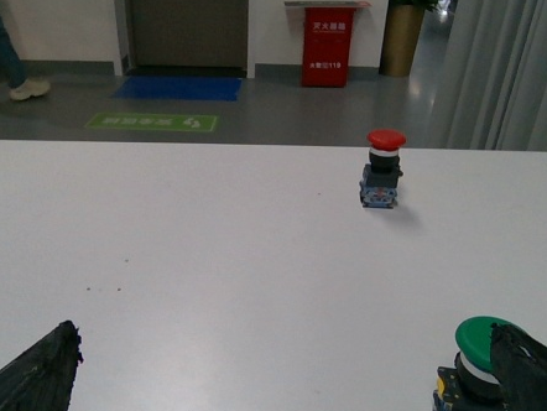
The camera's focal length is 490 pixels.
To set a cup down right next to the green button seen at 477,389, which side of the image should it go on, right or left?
Right.
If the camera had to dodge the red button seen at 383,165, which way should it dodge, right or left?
Left.
